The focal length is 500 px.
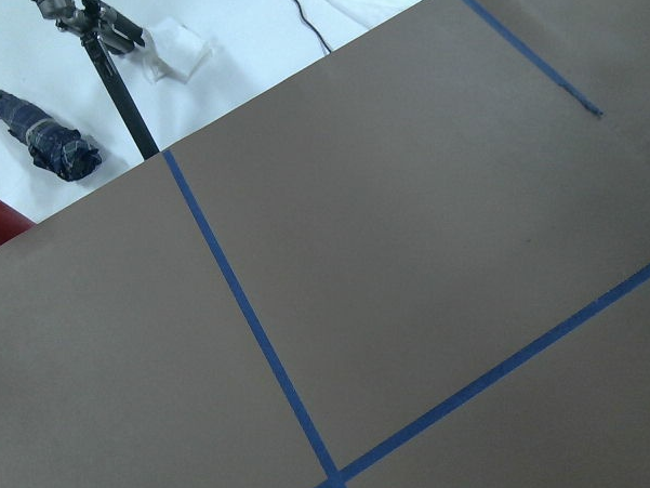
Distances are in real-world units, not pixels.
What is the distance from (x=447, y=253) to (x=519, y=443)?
0.170 metres

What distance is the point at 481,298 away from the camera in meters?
0.447

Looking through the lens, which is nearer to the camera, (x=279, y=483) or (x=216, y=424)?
(x=279, y=483)

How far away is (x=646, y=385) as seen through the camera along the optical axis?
1.298ft

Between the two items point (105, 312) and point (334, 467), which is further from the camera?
point (105, 312)

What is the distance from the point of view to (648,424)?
384mm

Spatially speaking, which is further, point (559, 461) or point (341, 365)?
point (341, 365)

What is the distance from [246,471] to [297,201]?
257 millimetres

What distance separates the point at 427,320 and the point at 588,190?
0.198 m

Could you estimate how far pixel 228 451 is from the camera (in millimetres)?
431

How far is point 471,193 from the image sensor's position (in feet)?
1.612

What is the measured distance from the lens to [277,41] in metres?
0.803

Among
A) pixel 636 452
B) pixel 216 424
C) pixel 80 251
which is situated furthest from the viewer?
pixel 80 251

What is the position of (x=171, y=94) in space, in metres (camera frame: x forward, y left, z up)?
(0.792, 0.241, 0.234)

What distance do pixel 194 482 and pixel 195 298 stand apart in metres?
0.164

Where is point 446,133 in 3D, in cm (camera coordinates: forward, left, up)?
(52.4, -12.7, 11.5)

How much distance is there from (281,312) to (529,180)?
0.271 m

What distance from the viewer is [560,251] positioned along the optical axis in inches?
17.80

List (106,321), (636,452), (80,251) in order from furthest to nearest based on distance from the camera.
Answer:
1. (80,251)
2. (106,321)
3. (636,452)

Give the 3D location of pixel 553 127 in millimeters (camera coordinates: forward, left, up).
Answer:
(505, -231, 118)

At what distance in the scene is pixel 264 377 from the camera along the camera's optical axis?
1.484ft

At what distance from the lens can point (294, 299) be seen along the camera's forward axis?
478 millimetres

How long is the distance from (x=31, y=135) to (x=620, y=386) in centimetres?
78.0
